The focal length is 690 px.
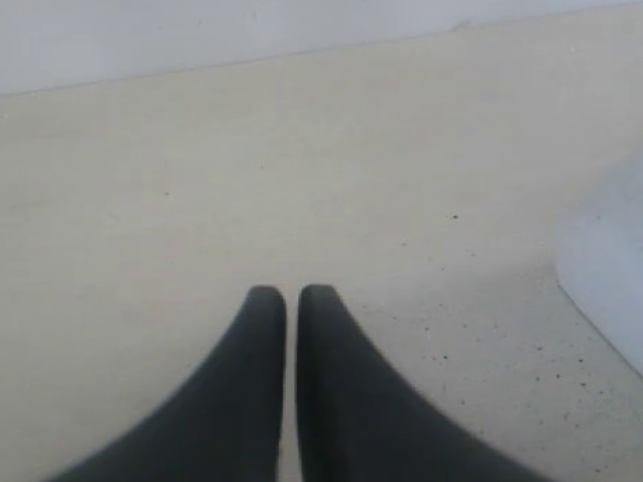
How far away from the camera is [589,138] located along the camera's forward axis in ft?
1.759

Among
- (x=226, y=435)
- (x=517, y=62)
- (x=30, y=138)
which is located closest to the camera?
(x=226, y=435)

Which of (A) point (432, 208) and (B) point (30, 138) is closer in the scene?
(A) point (432, 208)

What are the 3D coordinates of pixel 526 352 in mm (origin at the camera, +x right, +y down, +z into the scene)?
(105, 57, 368)

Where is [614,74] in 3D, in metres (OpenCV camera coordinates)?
(0.261, -0.149, 0.621)

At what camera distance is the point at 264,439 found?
7.0 cm

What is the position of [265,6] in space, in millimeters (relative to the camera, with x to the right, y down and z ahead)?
(-54, -227, 652)

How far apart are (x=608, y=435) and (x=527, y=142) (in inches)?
10.41

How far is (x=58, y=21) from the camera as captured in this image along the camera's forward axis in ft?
2.004

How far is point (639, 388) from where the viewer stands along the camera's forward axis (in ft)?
1.140

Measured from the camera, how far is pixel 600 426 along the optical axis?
331mm

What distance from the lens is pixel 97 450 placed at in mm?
328

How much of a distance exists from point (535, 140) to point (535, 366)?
23.2 cm

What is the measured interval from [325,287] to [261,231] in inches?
2.83

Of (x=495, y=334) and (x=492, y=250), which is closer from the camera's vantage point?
(x=495, y=334)

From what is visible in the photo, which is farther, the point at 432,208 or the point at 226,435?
the point at 432,208

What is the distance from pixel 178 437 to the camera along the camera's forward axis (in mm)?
70

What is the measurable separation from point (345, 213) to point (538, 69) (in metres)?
0.288

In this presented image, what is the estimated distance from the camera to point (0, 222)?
0.477 meters

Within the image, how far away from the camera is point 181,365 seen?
0.367 metres

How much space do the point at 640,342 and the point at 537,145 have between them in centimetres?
22.4

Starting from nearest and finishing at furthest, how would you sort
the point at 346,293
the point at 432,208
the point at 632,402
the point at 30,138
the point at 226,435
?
the point at 226,435, the point at 632,402, the point at 346,293, the point at 432,208, the point at 30,138

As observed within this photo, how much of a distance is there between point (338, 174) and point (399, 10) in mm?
271
